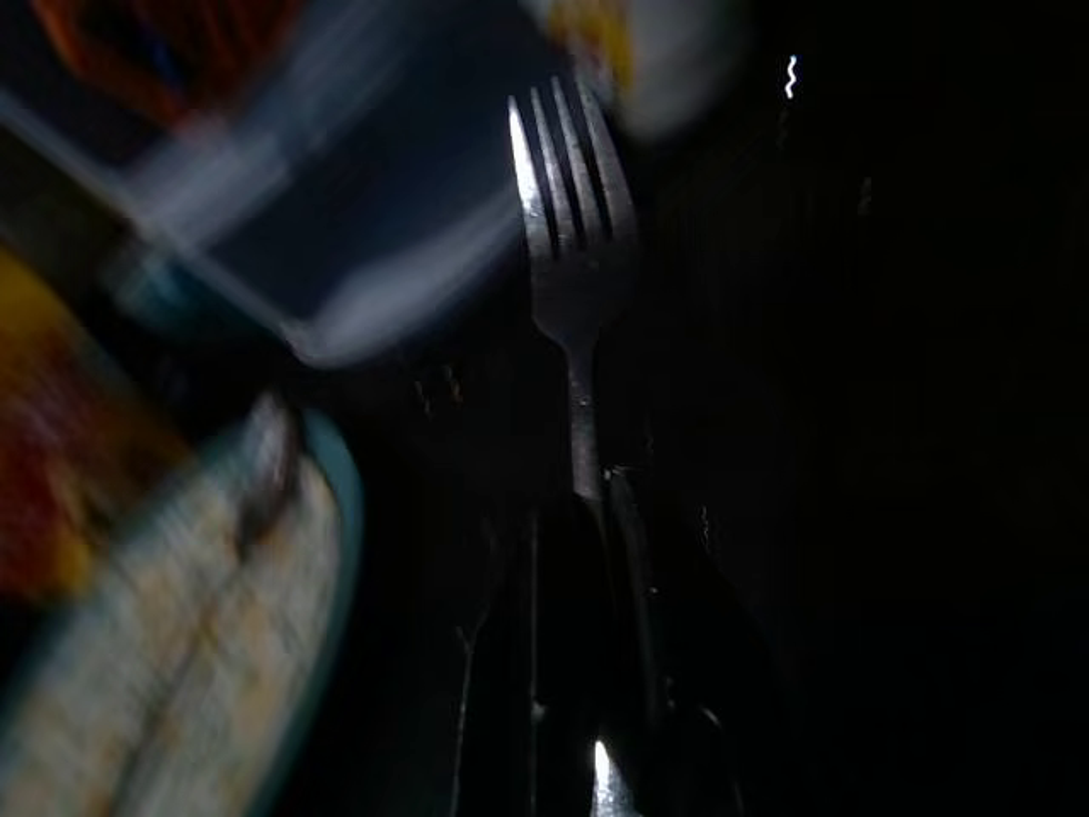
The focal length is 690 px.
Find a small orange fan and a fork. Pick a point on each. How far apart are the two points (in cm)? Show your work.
Small orange fan: at (172, 58), depth: about 25.6 cm
Fork: at (581, 262), depth: about 14.3 cm
Difference in the image plane: about 17.7 cm
Depth difference = 25.6 - 14.3 = 11.3 cm
Distance = sqrt(difference in the image plane^2 + depth difference^2) = sqrt(17.7^2 + 11.3^2) = 21.0 cm
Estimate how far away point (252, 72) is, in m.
0.270
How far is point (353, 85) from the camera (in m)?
0.289
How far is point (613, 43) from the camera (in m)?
0.289
